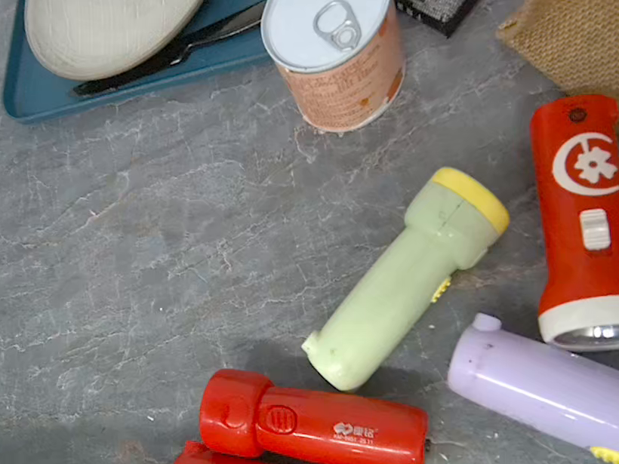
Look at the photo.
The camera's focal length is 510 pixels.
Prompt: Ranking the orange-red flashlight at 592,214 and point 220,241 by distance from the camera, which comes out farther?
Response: Point 220,241 sits farther back.

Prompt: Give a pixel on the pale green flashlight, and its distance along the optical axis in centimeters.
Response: 408,277, 26.8 cm

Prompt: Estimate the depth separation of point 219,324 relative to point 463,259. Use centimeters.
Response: Point 219,324 is 6.5 cm farther back.

